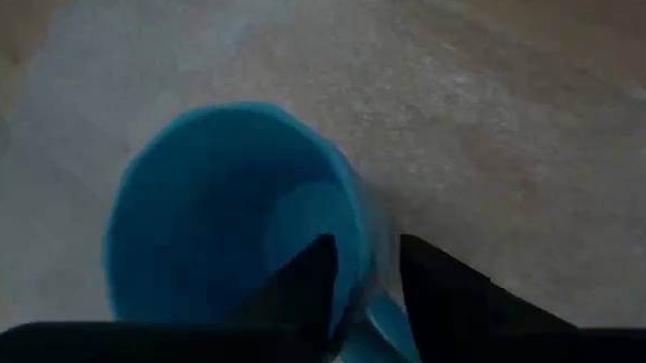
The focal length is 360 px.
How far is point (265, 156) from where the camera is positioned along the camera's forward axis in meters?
0.148

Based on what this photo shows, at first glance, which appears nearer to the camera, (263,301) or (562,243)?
(263,301)

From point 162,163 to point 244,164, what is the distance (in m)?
0.032

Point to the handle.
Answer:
[380, 326]

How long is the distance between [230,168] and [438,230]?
0.353 feet

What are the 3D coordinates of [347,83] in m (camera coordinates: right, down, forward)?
(0.015, -0.059, 0.214)

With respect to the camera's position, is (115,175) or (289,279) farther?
(115,175)

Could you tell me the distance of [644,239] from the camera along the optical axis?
15.0 cm

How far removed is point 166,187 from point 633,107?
0.680 ft

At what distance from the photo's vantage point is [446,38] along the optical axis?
19.7 centimetres

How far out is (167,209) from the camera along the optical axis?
0.462 feet

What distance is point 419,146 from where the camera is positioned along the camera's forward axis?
0.632 ft

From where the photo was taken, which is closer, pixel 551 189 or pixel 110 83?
pixel 551 189

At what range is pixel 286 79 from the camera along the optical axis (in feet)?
0.753

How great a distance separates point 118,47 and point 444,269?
0.309m

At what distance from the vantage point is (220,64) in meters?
0.250

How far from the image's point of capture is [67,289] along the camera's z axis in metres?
0.270

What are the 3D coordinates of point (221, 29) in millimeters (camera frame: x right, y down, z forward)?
(-72, -107, 254)
